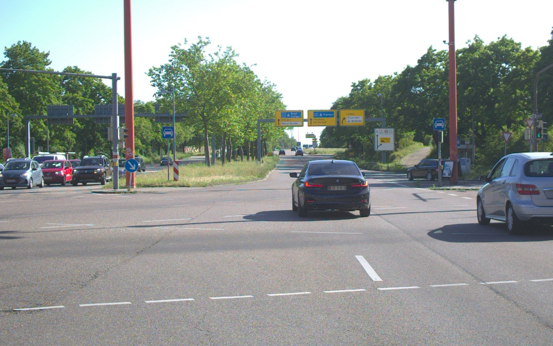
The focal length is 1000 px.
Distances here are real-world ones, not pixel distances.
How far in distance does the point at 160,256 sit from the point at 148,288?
146 inches

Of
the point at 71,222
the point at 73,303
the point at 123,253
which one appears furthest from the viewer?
the point at 71,222

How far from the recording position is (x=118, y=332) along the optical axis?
9.03 metres

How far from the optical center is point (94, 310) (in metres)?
10.3

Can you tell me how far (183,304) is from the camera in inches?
416

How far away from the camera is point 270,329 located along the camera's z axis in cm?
916

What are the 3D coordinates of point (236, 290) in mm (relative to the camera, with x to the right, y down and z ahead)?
(-476, 1377, 11815)

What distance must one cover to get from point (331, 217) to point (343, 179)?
4.71 feet

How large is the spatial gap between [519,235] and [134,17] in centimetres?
3185

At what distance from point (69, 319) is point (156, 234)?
9716 millimetres

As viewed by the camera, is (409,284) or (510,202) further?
(510,202)

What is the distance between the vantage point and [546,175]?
19.4m

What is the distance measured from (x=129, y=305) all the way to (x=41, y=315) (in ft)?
3.27

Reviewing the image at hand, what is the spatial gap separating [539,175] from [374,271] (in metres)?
6.59

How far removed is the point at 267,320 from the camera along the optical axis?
9615 mm

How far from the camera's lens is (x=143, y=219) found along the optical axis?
2456cm

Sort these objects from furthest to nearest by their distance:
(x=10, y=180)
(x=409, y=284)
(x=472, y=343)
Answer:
1. (x=10, y=180)
2. (x=409, y=284)
3. (x=472, y=343)

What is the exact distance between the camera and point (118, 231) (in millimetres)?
20219

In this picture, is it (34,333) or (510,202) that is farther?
(510,202)

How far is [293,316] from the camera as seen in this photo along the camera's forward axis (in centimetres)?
986

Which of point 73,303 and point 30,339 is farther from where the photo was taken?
point 73,303

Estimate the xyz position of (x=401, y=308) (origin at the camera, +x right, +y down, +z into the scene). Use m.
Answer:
(1.30, 1.40, 10.49)

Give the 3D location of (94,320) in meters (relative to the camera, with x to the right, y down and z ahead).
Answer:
(-1.76, 1.41, 9.69)
